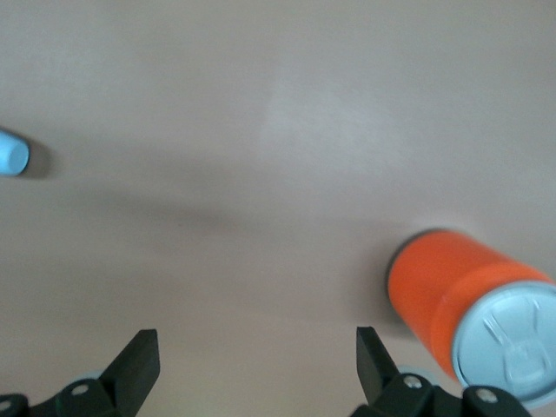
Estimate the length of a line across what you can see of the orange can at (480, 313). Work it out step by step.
True span ≈ 16.5 cm
Edge pixels: (450, 375), (508, 257)
Apparent span = √((508 - 450)² + (375 - 257)²) = 131 px
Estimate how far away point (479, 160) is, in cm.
54.6
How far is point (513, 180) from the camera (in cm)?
55.4
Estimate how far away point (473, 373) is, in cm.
39.2
